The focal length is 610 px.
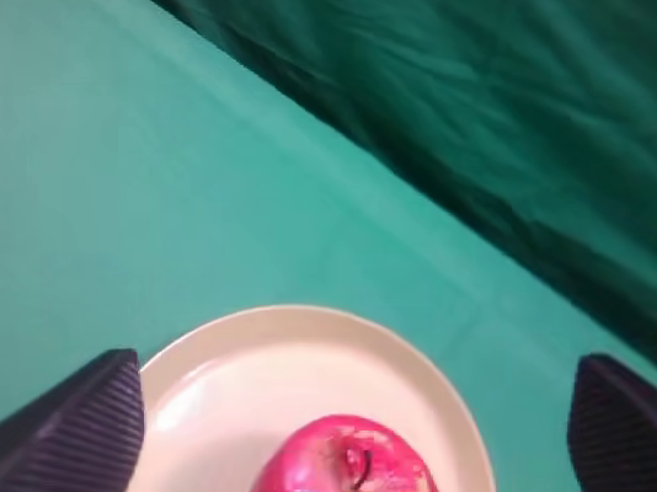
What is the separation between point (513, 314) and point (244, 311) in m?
0.17

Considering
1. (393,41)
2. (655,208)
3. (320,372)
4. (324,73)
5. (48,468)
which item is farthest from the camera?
(324,73)

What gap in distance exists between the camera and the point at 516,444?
0.32 metres

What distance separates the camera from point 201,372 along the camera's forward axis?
0.32 m

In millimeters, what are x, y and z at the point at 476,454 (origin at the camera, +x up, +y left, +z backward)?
(-102, -72, -299)

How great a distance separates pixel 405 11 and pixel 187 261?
0.22 metres

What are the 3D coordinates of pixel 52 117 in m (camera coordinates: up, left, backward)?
(0.090, 0.191, -0.429)

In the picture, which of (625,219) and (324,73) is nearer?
(625,219)

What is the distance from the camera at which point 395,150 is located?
47.2 cm

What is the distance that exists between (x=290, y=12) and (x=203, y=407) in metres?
0.32

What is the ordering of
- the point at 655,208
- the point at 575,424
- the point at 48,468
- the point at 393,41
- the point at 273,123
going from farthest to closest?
the point at 273,123 > the point at 393,41 > the point at 655,208 > the point at 575,424 > the point at 48,468

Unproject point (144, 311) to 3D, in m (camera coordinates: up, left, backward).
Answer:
(-0.036, 0.101, -0.342)

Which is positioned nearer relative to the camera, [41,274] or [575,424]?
[575,424]

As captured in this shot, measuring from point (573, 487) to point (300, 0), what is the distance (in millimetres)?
379

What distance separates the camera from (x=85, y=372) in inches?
4.21

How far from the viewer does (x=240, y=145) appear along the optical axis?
0.44m

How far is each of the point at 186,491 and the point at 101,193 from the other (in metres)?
0.20

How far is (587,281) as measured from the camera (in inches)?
16.08

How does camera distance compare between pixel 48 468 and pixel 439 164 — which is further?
pixel 439 164

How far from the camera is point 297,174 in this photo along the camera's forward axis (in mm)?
424

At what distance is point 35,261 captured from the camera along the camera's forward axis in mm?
353

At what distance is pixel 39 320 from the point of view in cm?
33.1

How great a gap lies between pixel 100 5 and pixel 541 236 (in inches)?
16.30
